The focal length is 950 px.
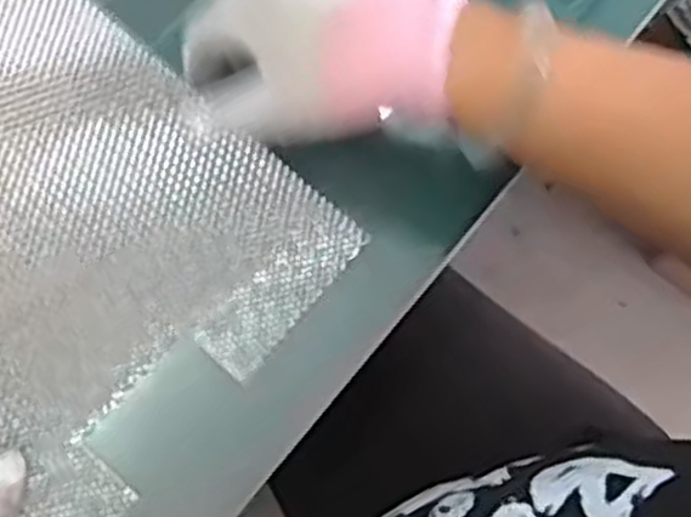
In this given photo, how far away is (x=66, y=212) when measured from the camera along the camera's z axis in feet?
1.630

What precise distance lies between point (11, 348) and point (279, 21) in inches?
8.52

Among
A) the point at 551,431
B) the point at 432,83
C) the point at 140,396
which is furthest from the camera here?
the point at 551,431

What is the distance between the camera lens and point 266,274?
1.629ft

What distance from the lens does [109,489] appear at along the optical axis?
1.536 feet

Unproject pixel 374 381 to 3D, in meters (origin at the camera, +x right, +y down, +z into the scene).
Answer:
(0.020, 0.090, 0.703)

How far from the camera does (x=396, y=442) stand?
71.5 centimetres

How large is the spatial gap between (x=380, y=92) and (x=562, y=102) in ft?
0.256

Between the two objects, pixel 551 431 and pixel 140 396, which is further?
pixel 551 431

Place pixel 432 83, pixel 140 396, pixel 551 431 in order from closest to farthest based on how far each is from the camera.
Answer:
pixel 432 83
pixel 140 396
pixel 551 431

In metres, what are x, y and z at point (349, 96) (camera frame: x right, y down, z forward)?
(0.001, -0.074, 0.429)

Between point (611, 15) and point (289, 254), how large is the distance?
0.593 metres

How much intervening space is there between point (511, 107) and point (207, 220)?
6.94 inches

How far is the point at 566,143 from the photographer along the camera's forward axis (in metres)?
0.417

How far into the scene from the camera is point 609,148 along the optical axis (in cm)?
41.4

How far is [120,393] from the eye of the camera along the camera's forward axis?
47.9cm

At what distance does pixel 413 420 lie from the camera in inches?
27.56

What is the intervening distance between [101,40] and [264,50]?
0.419ft

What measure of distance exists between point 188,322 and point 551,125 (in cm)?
20.8

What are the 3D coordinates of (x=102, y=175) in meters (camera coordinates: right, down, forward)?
(-0.132, -0.045, 0.503)

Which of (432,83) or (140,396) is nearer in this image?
(432,83)

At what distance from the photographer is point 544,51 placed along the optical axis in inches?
16.61

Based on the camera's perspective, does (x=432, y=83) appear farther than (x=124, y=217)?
No
